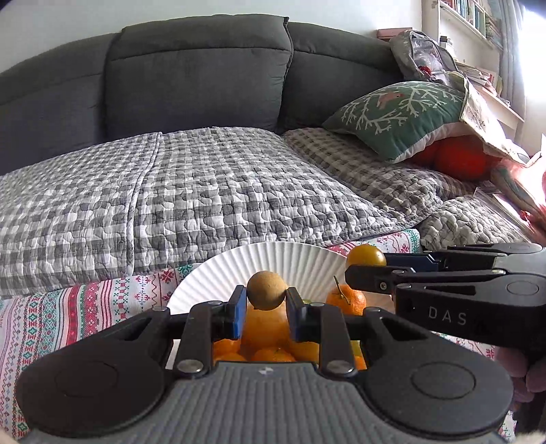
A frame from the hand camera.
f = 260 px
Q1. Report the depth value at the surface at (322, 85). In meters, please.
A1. I'd say 0.732 m.

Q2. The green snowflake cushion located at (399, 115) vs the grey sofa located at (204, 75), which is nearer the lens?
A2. The closer one is the green snowflake cushion.

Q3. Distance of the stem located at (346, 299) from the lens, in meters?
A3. Depth: 0.212 m.

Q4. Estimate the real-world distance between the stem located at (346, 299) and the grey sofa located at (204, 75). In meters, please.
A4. I get 0.714 m.

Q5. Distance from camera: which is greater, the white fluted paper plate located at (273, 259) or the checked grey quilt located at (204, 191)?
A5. The checked grey quilt is further away.

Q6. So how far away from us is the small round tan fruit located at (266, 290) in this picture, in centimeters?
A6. The camera is 14.7 cm from the small round tan fruit located at (266, 290).

